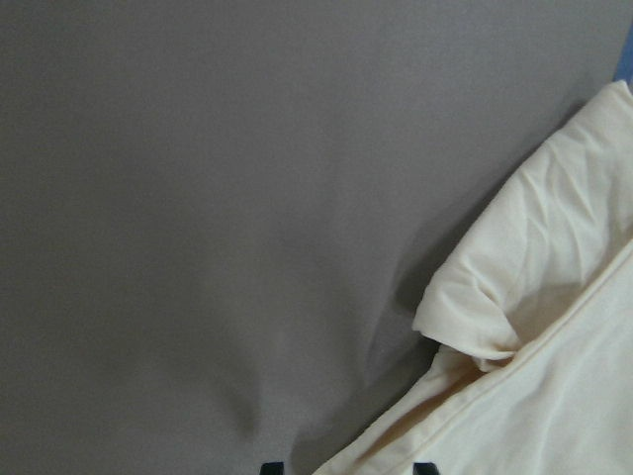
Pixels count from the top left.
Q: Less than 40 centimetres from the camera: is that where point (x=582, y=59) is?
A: Yep
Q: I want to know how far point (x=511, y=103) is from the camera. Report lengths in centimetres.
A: About 18.0 centimetres.
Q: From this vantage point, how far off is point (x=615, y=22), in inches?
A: 7.5 inches.
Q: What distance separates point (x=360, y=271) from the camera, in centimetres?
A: That's 17.1 centimetres.
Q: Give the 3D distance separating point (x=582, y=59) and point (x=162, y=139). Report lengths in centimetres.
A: Looks like 16.8 centimetres.
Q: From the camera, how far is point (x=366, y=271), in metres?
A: Close to 0.172 metres.
